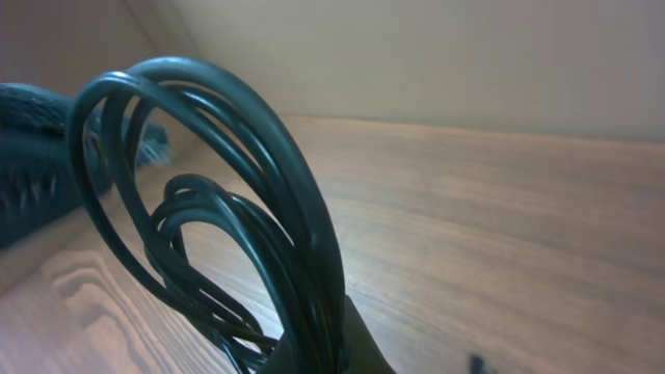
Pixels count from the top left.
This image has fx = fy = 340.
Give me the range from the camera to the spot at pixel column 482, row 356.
35 centimeters from the camera.
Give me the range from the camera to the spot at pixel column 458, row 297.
41 centimeters from the camera.
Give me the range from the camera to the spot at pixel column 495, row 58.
55 centimeters from the camera.
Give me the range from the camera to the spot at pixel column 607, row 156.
50 centimeters from the camera.
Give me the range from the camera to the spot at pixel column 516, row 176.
52 centimeters from the camera.
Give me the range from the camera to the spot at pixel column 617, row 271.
37 centimeters from the camera.
